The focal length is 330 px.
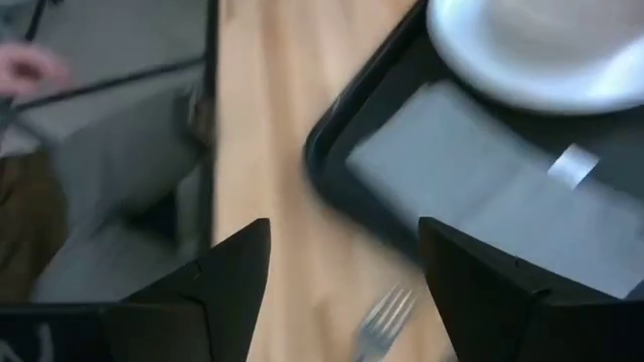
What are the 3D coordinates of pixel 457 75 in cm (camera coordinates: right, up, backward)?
(14.9, 11.2, -35.5)

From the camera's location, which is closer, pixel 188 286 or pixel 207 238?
pixel 188 286

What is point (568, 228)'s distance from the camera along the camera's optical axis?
0.924 ft

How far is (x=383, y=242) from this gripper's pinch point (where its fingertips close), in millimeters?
205

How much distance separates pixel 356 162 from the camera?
1.117 feet

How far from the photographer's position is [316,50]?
41.6 cm

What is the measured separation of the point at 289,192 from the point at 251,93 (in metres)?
0.146

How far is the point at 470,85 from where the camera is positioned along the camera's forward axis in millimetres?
346

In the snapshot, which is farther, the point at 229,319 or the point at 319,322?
the point at 319,322

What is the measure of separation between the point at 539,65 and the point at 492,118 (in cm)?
7.6

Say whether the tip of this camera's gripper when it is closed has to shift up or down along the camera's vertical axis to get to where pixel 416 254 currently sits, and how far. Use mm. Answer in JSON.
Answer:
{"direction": "down", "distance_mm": 50}

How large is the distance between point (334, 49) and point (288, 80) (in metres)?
0.070

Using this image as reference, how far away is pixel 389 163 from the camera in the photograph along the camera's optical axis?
0.331 meters

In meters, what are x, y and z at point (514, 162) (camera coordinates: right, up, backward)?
(0.182, 0.015, -0.305)

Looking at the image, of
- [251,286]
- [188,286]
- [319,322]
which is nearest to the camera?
[188,286]

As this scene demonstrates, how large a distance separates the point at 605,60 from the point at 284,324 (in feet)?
1.324

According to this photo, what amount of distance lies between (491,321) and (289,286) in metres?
0.259

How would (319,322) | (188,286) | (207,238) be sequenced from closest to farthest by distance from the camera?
(188,286) → (319,322) → (207,238)

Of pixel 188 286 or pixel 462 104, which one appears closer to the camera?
pixel 188 286

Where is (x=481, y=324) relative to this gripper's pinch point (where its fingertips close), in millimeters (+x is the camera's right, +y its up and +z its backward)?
(26, -14, 36)

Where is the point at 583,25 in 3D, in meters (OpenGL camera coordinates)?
(0.280, 0.163, -0.346)

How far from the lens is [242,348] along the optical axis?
7.8 cm

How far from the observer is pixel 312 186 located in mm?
332

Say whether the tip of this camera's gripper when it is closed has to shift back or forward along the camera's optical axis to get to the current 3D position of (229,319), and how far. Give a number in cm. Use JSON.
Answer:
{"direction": "back", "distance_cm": 4.0}

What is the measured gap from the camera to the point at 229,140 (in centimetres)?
39.5

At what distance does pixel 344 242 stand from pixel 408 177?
89mm

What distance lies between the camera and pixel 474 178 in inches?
12.18
